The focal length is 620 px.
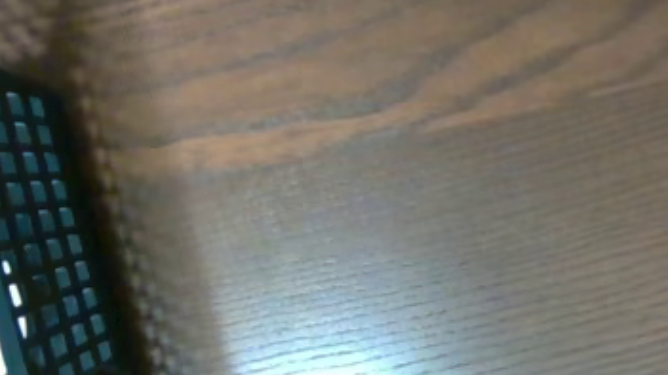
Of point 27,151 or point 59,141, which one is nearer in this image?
point 27,151

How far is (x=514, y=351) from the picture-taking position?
273 millimetres

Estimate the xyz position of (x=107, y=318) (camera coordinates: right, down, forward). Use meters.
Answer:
(-0.099, 0.059, 0.290)

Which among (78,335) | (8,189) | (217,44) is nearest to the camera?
(8,189)

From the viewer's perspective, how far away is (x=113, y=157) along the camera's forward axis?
0.305 metres

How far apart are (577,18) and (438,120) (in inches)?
2.96

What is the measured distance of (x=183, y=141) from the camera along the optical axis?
29.8cm

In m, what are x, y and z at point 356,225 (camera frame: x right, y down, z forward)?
(0.012, 0.018, 0.284)

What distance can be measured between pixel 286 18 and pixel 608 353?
0.210m

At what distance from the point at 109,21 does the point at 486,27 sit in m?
0.172

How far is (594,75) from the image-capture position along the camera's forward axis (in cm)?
25.8

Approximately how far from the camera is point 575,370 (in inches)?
10.54

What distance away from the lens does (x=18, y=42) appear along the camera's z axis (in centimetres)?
31.1

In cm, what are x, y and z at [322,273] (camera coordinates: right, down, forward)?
(-0.4, 4.0, 28.9)

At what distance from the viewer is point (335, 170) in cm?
28.4

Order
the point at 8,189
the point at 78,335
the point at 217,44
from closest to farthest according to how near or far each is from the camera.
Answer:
1. the point at 8,189
2. the point at 78,335
3. the point at 217,44

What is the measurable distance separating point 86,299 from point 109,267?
0.087 ft

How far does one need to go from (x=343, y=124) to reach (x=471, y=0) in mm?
79

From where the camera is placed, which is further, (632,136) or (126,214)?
(126,214)

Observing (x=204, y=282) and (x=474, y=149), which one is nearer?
(x=474, y=149)

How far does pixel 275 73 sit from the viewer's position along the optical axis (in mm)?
287

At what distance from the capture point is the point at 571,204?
0.865 feet

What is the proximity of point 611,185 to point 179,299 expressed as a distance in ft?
0.677
